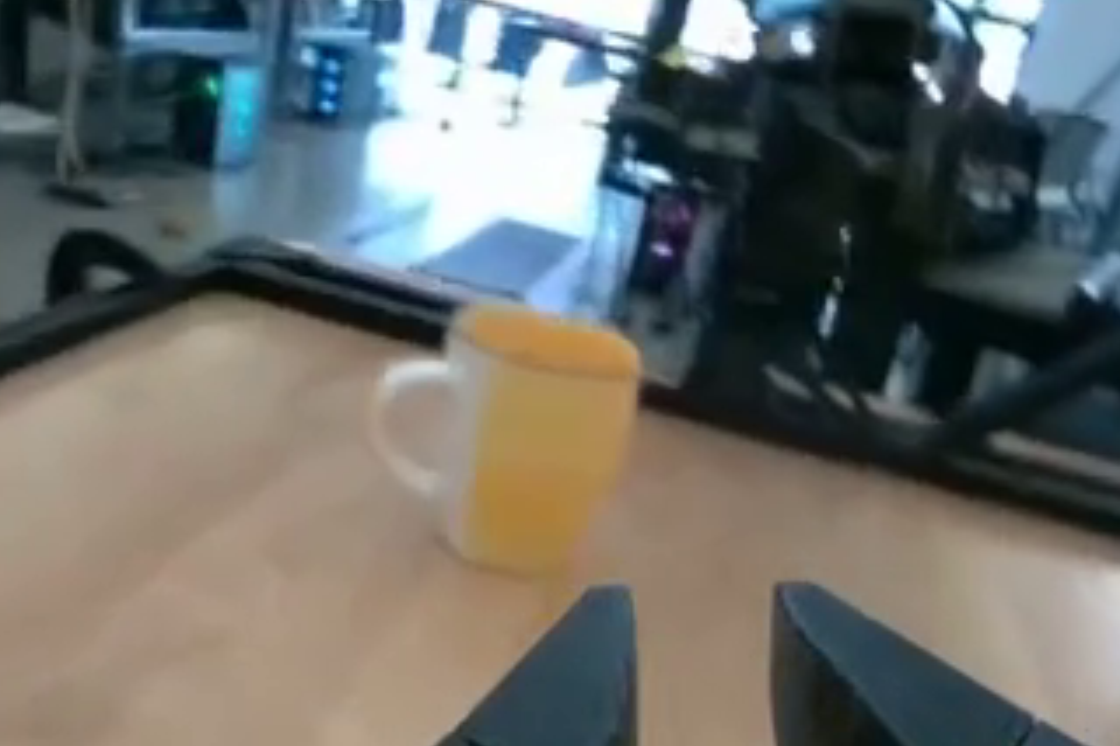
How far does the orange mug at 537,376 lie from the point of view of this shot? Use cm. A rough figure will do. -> 47
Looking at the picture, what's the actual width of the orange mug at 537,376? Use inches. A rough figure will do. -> 4
